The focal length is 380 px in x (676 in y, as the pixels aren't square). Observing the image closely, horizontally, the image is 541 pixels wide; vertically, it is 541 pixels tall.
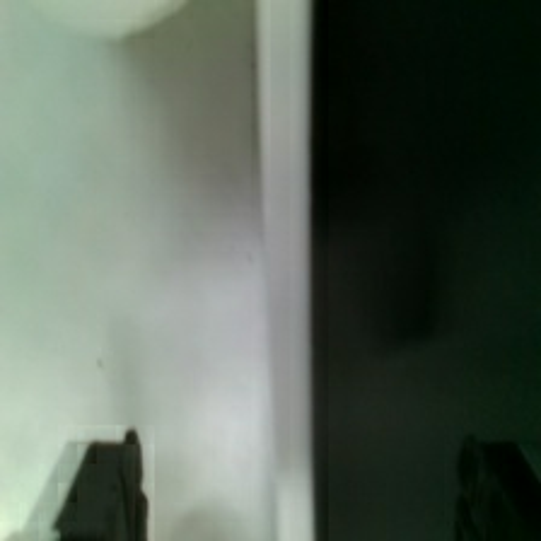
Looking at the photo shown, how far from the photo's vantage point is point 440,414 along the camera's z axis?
12.2 centimetres

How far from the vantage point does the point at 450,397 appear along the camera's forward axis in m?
0.122

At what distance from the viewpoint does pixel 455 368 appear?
121mm
